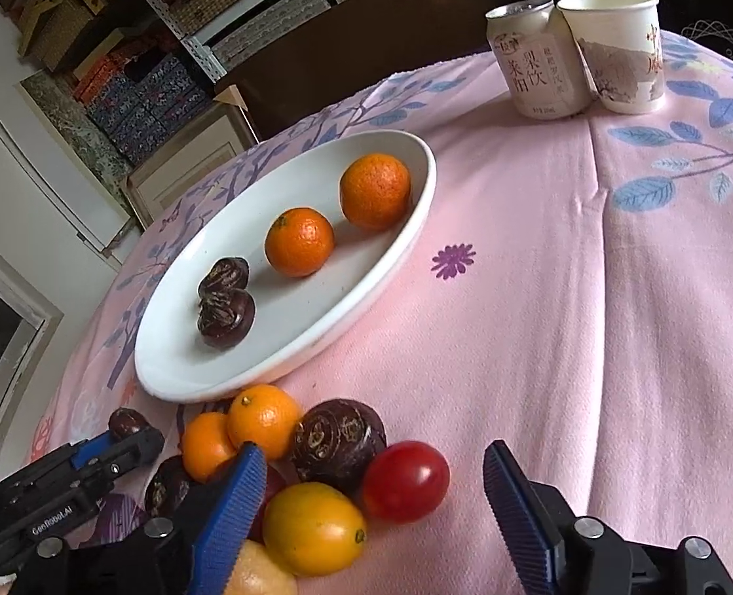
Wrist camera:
Do you think the drink can at (538,63) or the red tomato at (407,482) is closer to the camera?
=> the red tomato
For this image, is the camera closer to the pale yellow fruit at (259,593) or not, when compared with the paper cup at (620,53)? Return a boolean.
=> true
From where this photo was taken, how far away is the surface at (703,271)? Round it.
=> 13 centimeters
what is distance between the pale yellow fruit at (259,593) and the red tomato at (407,482)
Round it.
=> 7 centimeters
What is the depth value of the surface at (440,513)? Round it.
=> 13 centimeters
Is it the case that the surface at (216,593) lies farther from the camera than the surface at (563,253)? Return a boolean.
=> false
